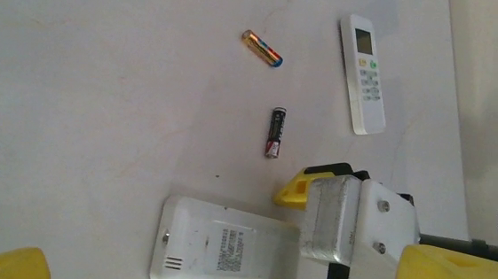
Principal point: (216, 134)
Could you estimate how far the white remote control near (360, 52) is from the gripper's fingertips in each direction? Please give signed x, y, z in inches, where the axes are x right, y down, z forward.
(6.1, -4.9, 11.2)
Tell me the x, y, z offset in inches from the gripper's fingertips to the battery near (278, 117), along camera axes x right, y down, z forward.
(2.0, -1.9, 7.7)
